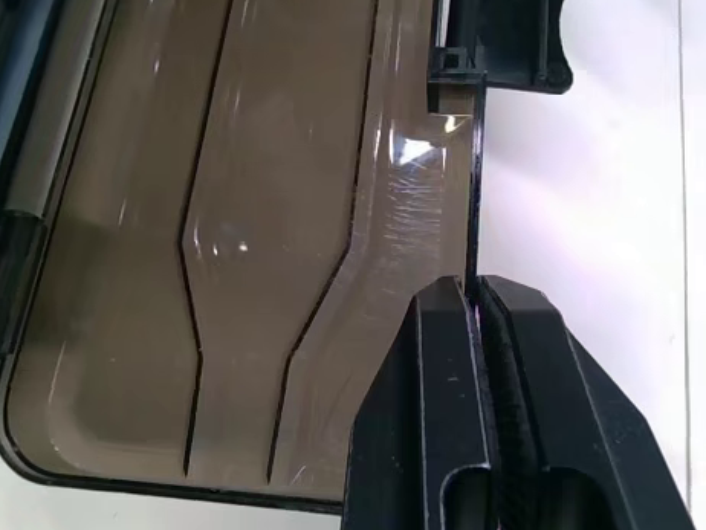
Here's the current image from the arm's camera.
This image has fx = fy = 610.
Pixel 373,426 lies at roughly 65 mm from the camera.
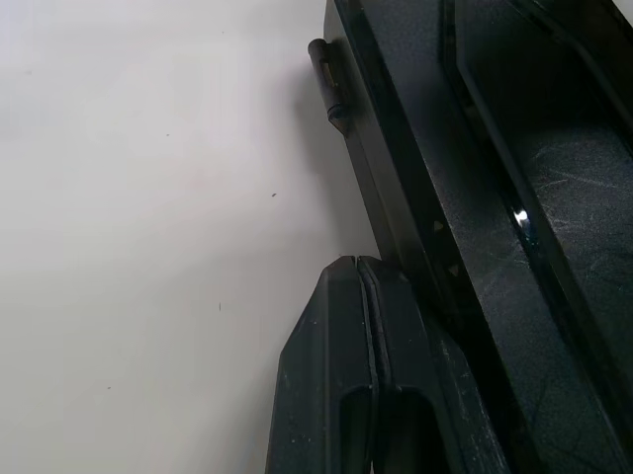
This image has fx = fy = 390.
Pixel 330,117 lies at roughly 106 mm from the camera.
